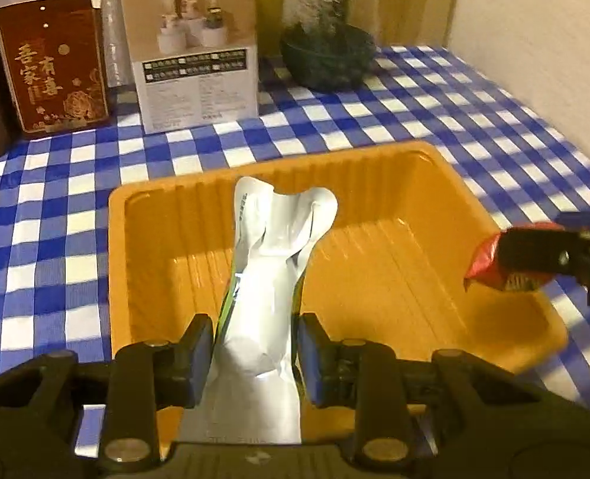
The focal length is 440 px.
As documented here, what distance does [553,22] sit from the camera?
19.34 inches

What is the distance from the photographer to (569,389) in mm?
285

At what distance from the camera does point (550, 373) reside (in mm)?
296

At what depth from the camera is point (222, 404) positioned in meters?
0.132

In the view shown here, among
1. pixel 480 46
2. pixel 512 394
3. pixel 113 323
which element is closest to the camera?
pixel 512 394

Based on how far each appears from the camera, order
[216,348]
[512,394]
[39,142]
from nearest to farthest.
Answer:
[512,394] < [216,348] < [39,142]

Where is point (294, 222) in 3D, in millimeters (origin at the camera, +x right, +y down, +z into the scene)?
(0, -7, 167)

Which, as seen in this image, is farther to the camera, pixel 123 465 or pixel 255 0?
pixel 255 0

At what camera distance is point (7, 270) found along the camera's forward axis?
12.56 inches

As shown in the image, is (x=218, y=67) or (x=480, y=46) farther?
(x=480, y=46)

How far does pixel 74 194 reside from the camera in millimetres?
391

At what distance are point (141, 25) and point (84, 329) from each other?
0.290 m

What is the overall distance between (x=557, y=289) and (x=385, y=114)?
0.969 feet

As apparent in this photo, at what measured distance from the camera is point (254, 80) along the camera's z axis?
0.464m

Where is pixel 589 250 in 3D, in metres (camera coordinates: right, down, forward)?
(0.106, 0.005, 0.133)

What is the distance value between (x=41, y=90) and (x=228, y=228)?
27.5cm

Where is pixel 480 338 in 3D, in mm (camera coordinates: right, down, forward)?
(141, 76, 308)

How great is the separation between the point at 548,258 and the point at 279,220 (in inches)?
4.37

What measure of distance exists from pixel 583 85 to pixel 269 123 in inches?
17.14

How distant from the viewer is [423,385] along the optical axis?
3.61 inches

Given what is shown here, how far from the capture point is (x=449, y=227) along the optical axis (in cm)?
34.4

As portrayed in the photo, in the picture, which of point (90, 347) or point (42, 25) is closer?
point (90, 347)

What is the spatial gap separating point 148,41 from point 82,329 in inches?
11.19
